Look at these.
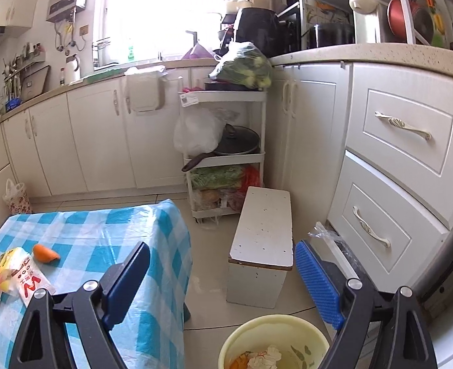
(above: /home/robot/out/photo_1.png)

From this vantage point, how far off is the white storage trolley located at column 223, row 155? 33.8 inches
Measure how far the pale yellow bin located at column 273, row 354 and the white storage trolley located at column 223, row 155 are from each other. 29.7 inches
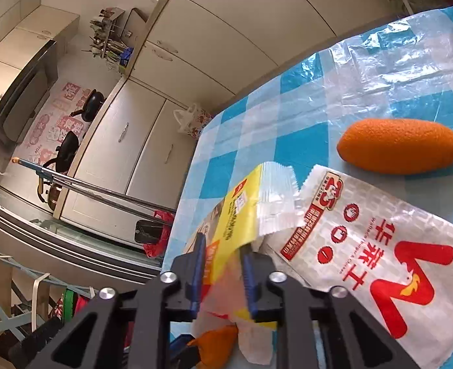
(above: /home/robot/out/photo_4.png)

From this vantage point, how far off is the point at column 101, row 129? 40.5 inches
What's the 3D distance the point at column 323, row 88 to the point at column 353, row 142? 3.3 inches
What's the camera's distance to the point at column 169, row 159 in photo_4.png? 51.2 inches
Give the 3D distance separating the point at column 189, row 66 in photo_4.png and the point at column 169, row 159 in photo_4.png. 24.3 inches
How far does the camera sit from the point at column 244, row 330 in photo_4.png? 5.0 inches
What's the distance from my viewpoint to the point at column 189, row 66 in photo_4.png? 41.1 inches
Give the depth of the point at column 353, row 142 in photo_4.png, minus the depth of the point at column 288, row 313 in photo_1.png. -18.3 inches
